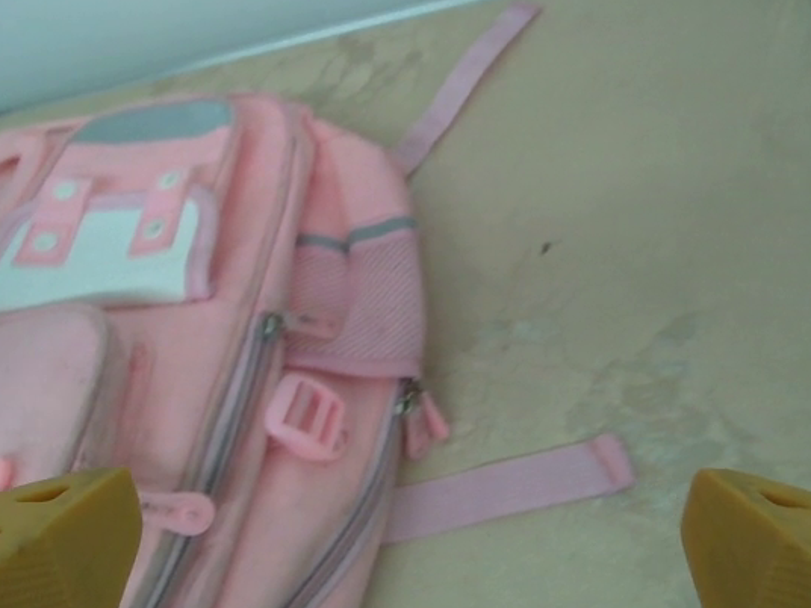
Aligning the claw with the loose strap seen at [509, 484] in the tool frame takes 4.6 centimetres to the right and 14.6 centimetres down.
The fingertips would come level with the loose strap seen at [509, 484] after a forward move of 15.2 centimetres.
